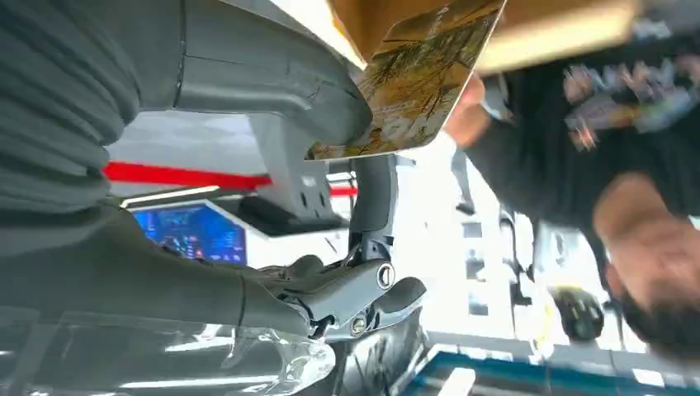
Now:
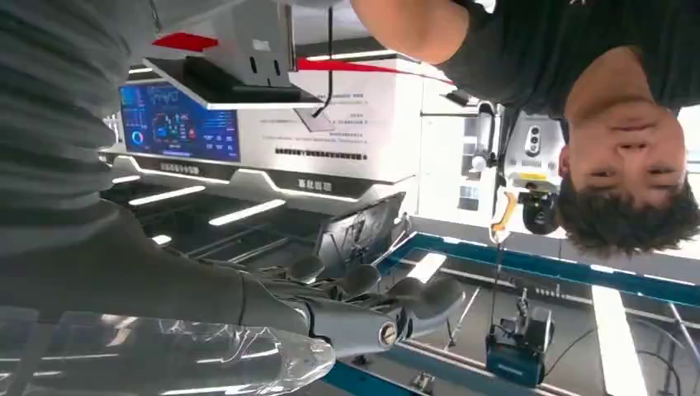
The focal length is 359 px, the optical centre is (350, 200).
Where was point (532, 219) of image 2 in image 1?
[573, 329]
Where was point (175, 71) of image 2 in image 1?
[231, 208]
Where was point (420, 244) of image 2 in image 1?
[444, 362]
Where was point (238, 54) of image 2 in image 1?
[290, 190]
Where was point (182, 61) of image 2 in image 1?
[239, 201]
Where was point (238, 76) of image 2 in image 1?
[290, 210]
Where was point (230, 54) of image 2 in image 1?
[283, 191]
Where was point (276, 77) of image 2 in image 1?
[322, 208]
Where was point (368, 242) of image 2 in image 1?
[391, 362]
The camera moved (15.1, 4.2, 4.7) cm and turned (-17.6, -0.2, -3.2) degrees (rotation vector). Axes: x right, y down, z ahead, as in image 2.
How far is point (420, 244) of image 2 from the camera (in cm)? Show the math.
Same point in image 1: (444, 362)
Lens distortion: small
With the camera's turn undone = (444, 362) rotated by (17.6, 0.2, 3.2) degrees = (432, 247)
Disparity in x = 432 - 420 = 12 px
Pixels from centre = 432 - 350 = 82 px
Depth = (focal length × move right - pixels from centre × move ahead) / disparity = (359 × 15.1 - 82 × 4.7) / 12 = (5420.9 - 385.4) / 12 = 5035.5 / 12 = 419.6 cm
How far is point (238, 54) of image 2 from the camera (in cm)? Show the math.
Same point in image 1: (290, 190)
Lens distortion: small
With the camera's turn undone = (290, 190) rotated by (17.6, 0.2, 3.2) degrees = (292, 71)
Disparity in x = 292 - 238 = 54 px
Pixels from centre = 292 - 350 = -58 px
Depth = (focal length × move right - pixels from centre × move ahead) / disparity = (359 × 15.1 - (-58) × 4.7) / 54 = (5420.9 - (-272.6)) / 54 = 5693.5 / 54 = 105.4 cm
